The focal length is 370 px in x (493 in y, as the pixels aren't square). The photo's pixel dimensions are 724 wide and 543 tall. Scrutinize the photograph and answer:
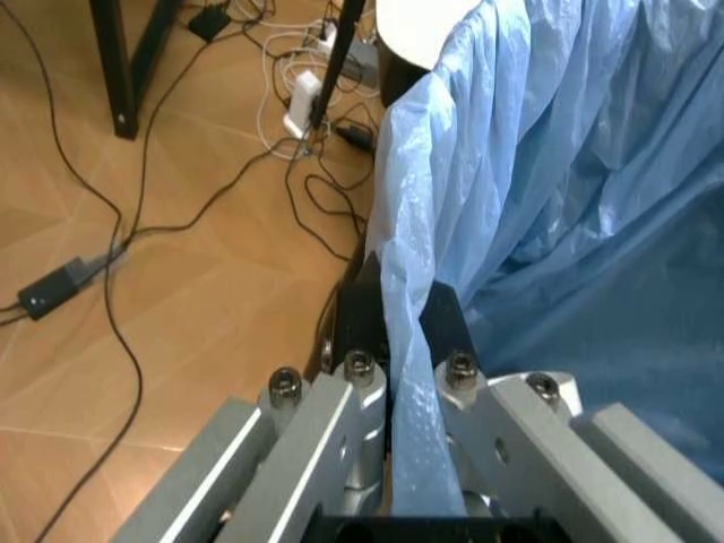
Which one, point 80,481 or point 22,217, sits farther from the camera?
point 22,217

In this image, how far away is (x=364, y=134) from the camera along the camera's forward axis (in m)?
1.393

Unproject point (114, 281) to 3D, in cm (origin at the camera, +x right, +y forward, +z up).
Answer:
(-59.5, 87.9, -1.1)

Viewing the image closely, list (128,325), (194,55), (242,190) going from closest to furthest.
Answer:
(128,325), (242,190), (194,55)

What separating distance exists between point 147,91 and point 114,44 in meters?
0.291

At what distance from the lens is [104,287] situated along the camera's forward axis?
0.865 meters

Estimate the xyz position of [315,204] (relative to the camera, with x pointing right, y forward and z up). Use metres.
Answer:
(-0.148, 1.190, 0.172)

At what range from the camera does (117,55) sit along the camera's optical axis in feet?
2.980

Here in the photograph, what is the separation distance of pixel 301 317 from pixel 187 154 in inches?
20.74

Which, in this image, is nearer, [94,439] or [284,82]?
[94,439]

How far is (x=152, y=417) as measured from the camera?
0.782 metres

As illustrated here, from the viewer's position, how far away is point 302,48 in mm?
1533

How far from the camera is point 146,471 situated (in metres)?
0.739

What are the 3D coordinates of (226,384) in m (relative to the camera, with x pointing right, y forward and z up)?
(-0.316, 0.864, -0.193)

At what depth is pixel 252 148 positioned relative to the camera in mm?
1205

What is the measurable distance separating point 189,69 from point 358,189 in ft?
2.190

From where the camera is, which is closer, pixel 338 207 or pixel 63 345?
pixel 63 345

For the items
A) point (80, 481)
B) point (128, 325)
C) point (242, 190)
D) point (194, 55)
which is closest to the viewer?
point (80, 481)

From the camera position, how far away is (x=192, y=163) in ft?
3.621

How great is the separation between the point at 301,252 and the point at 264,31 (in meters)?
0.842

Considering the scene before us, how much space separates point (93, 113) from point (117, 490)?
2.697ft

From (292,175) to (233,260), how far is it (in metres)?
0.320

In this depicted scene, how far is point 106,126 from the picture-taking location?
1064mm
